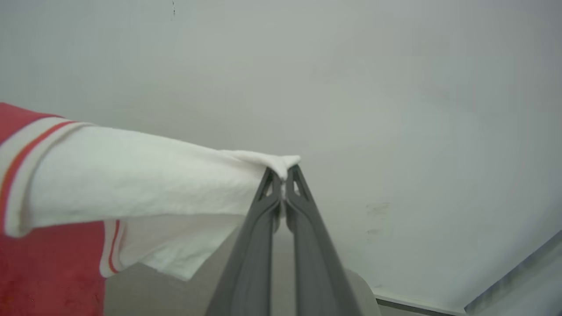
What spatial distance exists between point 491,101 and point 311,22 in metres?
0.47

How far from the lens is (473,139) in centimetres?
53.8

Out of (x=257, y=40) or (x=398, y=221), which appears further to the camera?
(x=398, y=221)

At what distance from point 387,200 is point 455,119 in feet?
0.91

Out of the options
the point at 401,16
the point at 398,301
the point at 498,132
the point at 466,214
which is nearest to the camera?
the point at 401,16

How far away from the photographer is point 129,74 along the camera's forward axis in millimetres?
543

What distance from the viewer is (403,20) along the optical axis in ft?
1.45

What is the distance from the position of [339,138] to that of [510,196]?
0.55m

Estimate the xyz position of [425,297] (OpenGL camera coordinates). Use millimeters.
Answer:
(583, -566, -825)

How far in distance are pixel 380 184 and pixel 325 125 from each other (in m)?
0.25

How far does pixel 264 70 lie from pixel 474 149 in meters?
0.58

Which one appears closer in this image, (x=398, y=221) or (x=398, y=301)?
(x=398, y=221)

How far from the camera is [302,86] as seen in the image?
0.52 metres

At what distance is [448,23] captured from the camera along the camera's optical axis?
0.44 metres

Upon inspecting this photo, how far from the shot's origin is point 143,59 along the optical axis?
522 millimetres

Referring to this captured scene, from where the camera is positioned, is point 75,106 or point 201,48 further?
point 75,106

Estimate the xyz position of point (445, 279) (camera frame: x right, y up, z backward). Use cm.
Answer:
(62.2, -46.3, -77.2)

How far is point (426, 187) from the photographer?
2.001 feet

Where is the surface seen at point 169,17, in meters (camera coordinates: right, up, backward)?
(-0.251, 0.315, -0.478)

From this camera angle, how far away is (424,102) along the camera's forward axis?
0.51 meters

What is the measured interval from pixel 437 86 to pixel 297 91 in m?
0.33

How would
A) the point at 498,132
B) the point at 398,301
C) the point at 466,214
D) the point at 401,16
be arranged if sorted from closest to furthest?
the point at 401,16 < the point at 498,132 < the point at 466,214 < the point at 398,301

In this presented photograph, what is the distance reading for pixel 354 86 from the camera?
51.0 centimetres
